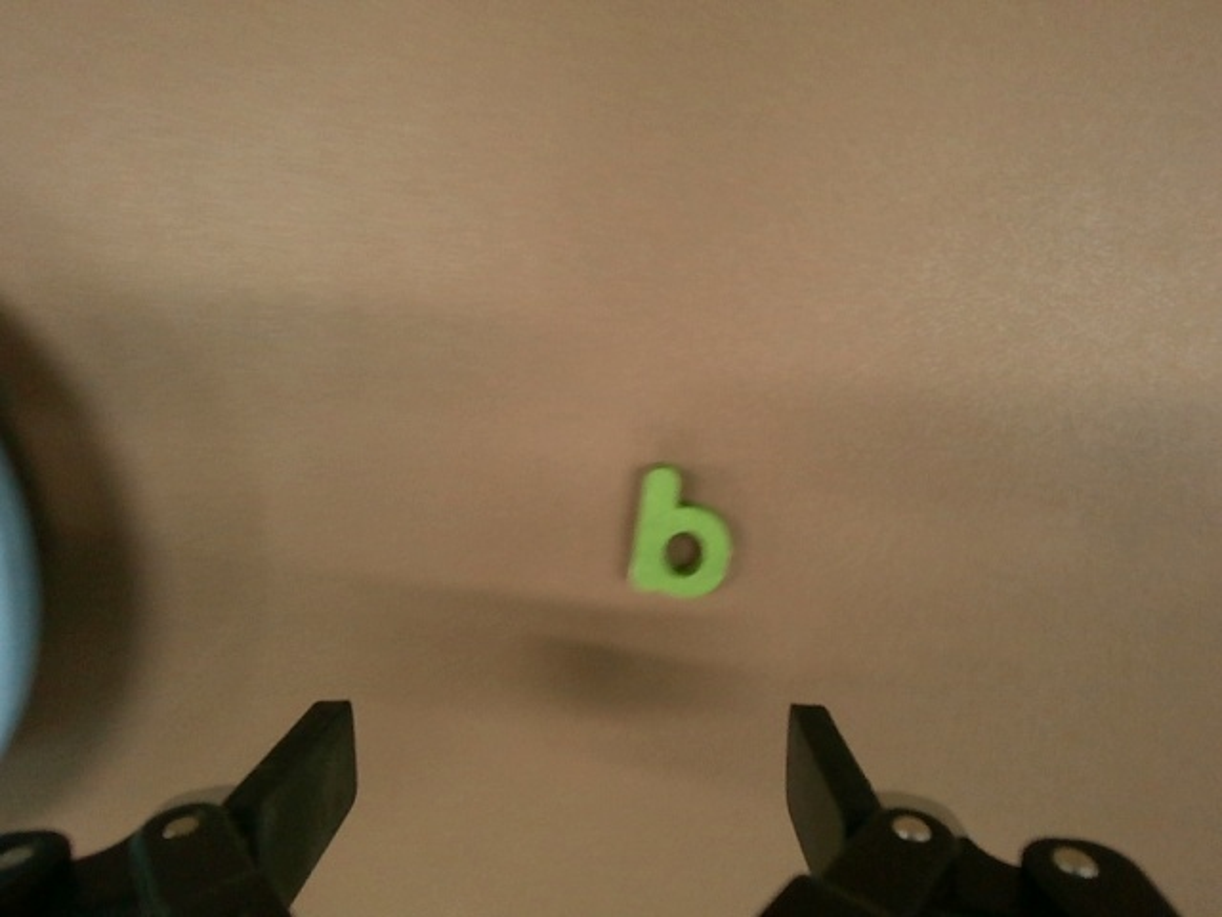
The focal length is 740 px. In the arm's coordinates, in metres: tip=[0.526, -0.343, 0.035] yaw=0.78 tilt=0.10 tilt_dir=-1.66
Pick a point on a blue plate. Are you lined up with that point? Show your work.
Blue plate: pixel (20, 558)
Spot straight below the gripper: (591, 670)
Offset right in the image ≈ -0.139 m
Offset up in the image ≈ 0.039 m
Image right, in the arm's axes = (cos(yaw), sin(yaw)) = (cos(0.78), sin(0.78)) = (0.711, 0.703)
Image up, in the arm's axes = (-sin(yaw), cos(yaw)) = (-0.703, 0.711)
Move = offset right × image right + offset up × image up = -0.139 × (0.711, 0.703) + 0.039 × (-0.703, 0.711) = (-0.126, -0.070) m
New position = tip + move = (0.526, -0.343) + (-0.126, -0.070) = (0.400, -0.413) m
Distance to move = √((-0.126)² + (-0.070)²) = 0.144 m
Lined up (within 0.02 m)? 0.144 ≥ 0.02, so no
